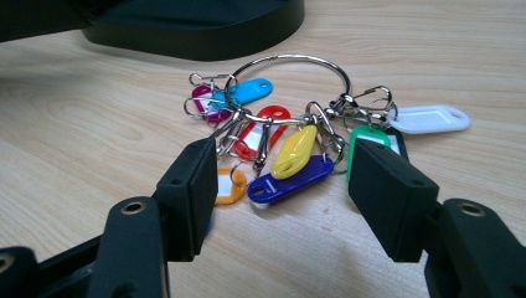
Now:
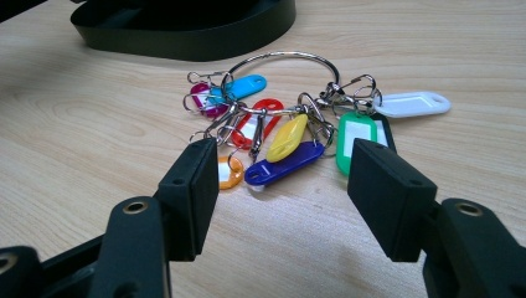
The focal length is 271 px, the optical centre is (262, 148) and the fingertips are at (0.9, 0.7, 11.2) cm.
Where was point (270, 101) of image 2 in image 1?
[276, 109]
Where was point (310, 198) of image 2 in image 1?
[318, 218]
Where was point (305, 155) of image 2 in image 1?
[314, 173]
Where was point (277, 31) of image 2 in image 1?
[285, 32]
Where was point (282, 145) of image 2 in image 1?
[289, 160]
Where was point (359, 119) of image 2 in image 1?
[371, 134]
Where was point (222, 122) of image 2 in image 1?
[225, 130]
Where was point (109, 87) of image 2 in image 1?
[107, 85]
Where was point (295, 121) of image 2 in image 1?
[303, 132]
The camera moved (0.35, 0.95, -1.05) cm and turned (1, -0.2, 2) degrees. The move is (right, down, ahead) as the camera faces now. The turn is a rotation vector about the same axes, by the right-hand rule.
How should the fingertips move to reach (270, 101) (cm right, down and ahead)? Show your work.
Same point in image 1: (276, 109)
Lens distortion: small
With the camera's turn undone = (276, 109) rotated by (-1, 0.2, -2) degrees = (276, 113)
Parallax in y = 113 - 101 = 12 px
Pixels from centre = 113 - 148 = -35 px
Depth = (focal length × move down - pixels from centre × move ahead) / parallax = (271 × 0.95 - (-35) × (-1.05)) / 12 = (257.45 - 36.75) / 12 = 220.7 / 12 = 18.4 cm
Right of the camera = (x - centre x) × depth / focal length = (270 - 262) × 18.4 / 271 = 0.5 cm
Down from the camera = (y - centre y) × depth / focal length = (101 - 148) × 18.4 / 271 = -3.2 cm
Offset = (right, down, depth) - fingertips = (0.5, -3.2, 18.4) - (0.9, 0.7, 11.2) = (-0.4, -3.9, 7.2) cm
Between the fingers? no
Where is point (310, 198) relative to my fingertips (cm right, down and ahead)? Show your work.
Same point in image 1: (318, 218)
Lens distortion: small
With the camera's turn undone = (318, 218) rotated by (-1, 0.2, -2) degrees = (322, 221)
Parallax in y = 221 - 198 = 23 px
Pixels from centre = 221 - 148 = 73 px
Depth = (focal length × move down - pixels from centre × move ahead) / parallax = (271 × 0.95 - 73 × (-1.05)) / 23 = (257.45 - (-76.65)) / 23 = 334.1 / 23 = 14.5 cm
Right of the camera = (x - centre x) × depth / focal length = (310 - 262) × 14.5 / 271 = 2.6 cm
Down from the camera = (y - centre y) × depth / focal length = (198 - 148) × 14.5 / 271 = 2.7 cm
Offset = (right, down, depth) - fingertips = (2.6, 2.7, 14.5) - (0.9, 0.7, 11.2) = (1.7, 2.0, 3.3) cm
Between the fingers? no
